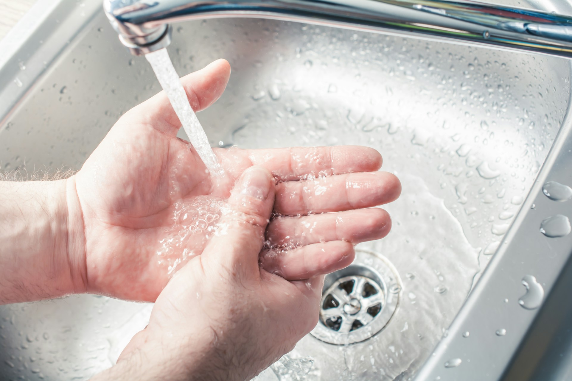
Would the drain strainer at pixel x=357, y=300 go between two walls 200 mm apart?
Yes
